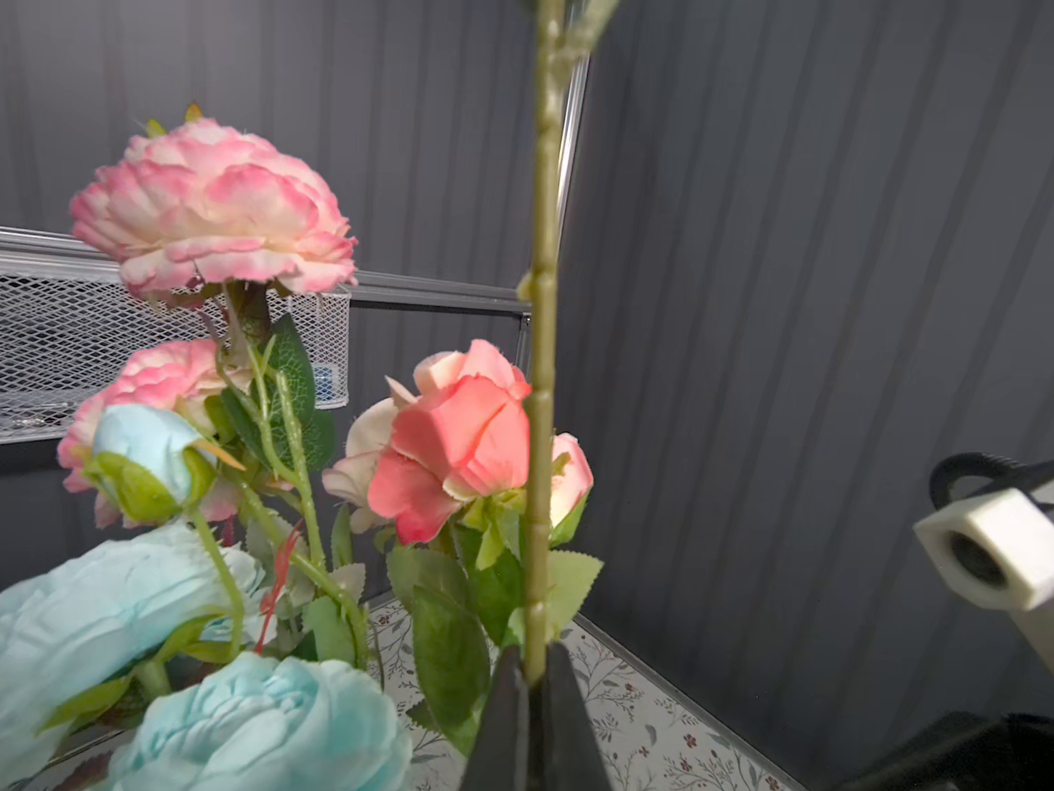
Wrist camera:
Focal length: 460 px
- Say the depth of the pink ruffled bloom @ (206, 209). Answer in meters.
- The pink ruffled bloom @ (206, 209) sits about 0.135 m away.
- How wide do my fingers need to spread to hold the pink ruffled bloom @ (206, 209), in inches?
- My estimate is 2.0 in.
